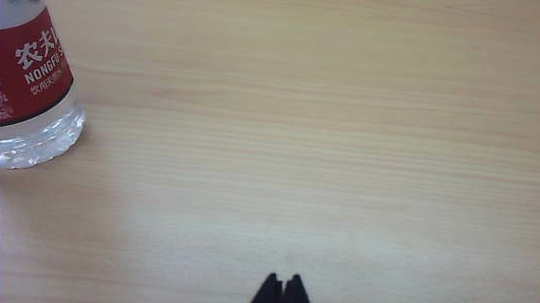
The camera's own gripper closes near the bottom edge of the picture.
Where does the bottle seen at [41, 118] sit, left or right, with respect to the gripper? Left.
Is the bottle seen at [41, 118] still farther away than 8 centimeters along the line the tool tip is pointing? Yep.
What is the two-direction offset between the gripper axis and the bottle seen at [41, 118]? Left: 15.4 centimeters, down: 5.6 centimeters.
